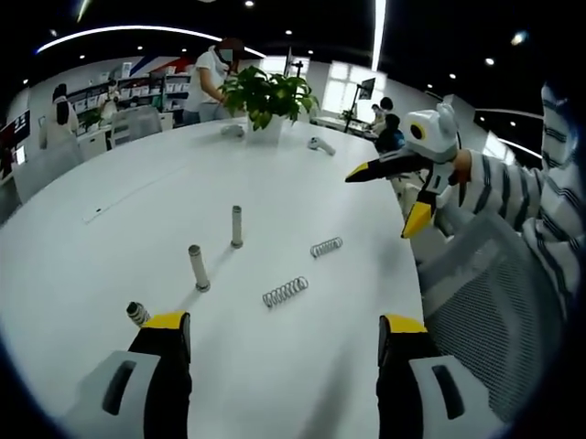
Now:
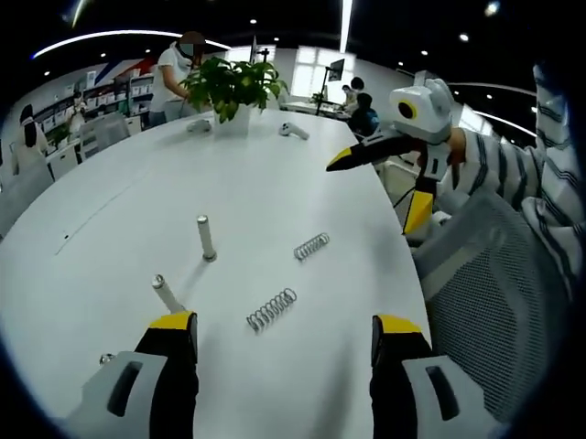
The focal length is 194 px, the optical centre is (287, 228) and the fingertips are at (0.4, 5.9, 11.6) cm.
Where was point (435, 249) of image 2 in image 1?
[439, 263]
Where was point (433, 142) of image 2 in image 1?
[438, 161]
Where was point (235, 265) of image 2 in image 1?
[258, 255]
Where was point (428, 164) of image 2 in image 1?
[432, 180]
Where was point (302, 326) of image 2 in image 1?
[310, 311]
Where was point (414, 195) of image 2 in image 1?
[414, 205]
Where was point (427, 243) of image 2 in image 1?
[432, 258]
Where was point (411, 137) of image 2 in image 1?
[421, 156]
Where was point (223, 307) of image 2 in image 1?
[242, 289]
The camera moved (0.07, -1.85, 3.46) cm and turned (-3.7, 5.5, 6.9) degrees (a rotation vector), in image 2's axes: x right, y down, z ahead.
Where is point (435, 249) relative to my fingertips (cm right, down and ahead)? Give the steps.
Same point in image 1: (439, 263)
Lens distortion: too large to triangulate
Depth by eye ≈ 23.0 cm
Right of the camera ≈ 22.3 cm
Down from the camera ≈ 3.1 cm
Offset = (right, down, depth) - fingertips = (22.3, 3.1, 23.0) - (0.4, 5.9, 11.6) = (21.9, -2.8, 11.4) cm
Would the fingertips close on that exact spot? no
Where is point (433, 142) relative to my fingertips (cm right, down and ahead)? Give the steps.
Same point in image 1: (438, 161)
Lens distortion: too large to triangulate
Depth by eye ≈ 16.8 cm
Right of the camera ≈ 17.6 cm
Down from the camera ≈ -10.4 cm
Offset = (right, down, depth) - fingertips = (17.6, -10.4, 16.8) - (0.4, 5.9, 11.6) = (17.2, -16.3, 5.2) cm
Would the fingertips close on that exact spot? no
